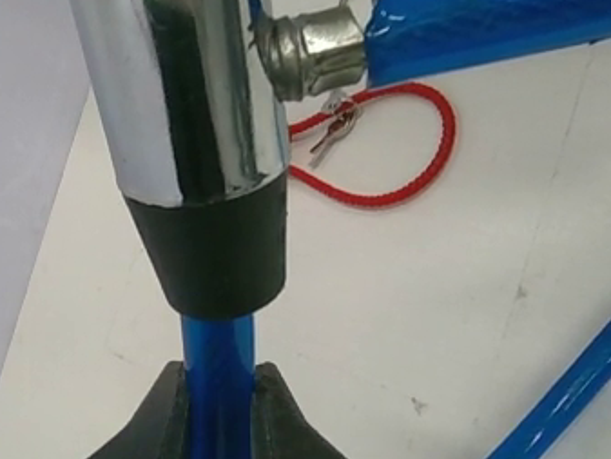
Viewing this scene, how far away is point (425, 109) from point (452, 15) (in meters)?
0.25

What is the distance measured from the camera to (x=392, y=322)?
31.1 centimetres

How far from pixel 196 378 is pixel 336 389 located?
214 mm

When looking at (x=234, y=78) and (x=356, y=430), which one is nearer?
(x=234, y=78)

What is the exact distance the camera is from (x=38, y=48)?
58.6 cm

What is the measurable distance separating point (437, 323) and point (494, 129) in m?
0.08

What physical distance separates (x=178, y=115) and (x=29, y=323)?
0.55 meters

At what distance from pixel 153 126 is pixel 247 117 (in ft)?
0.04

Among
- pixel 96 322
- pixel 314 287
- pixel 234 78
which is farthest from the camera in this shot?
pixel 96 322

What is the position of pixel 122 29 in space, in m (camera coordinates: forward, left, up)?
(0.079, 0.020, 0.022)

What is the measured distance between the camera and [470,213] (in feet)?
0.98

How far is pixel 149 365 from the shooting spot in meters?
0.43

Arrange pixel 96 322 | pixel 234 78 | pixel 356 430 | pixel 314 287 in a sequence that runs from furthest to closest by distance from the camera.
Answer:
pixel 96 322 > pixel 314 287 > pixel 356 430 > pixel 234 78

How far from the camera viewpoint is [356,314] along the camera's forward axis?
326mm

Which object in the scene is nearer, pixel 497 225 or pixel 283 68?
pixel 283 68

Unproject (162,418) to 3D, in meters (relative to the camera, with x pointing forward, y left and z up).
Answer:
(0.106, 0.022, -0.029)

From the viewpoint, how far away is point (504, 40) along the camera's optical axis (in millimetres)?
93

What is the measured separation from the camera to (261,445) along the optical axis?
9.7 centimetres

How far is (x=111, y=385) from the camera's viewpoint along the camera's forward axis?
45.8cm

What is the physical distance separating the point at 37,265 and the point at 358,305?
0.38m

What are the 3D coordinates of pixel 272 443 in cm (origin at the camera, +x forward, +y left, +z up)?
(9.7, 0.5, -3.0)

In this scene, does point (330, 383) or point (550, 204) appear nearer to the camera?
point (550, 204)

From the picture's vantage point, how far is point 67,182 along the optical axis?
59.7cm
